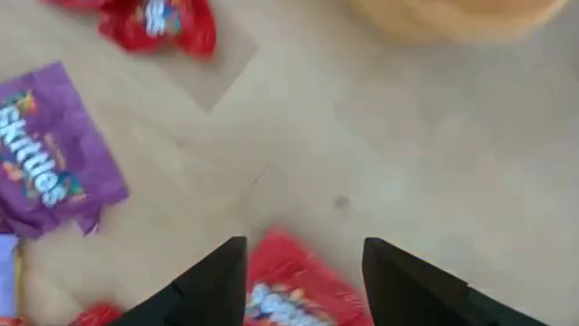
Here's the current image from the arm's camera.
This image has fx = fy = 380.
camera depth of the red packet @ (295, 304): 0.212 m
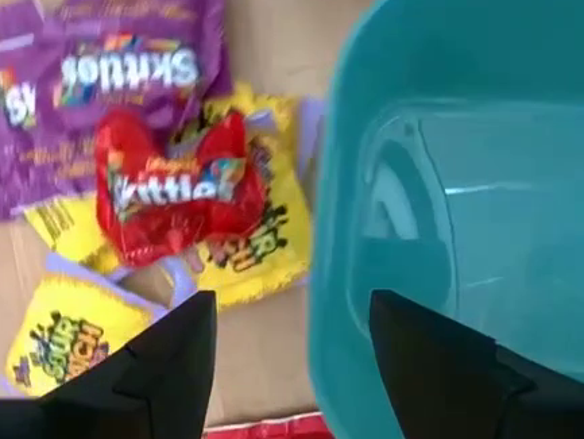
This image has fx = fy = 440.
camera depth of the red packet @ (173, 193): 0.160 m
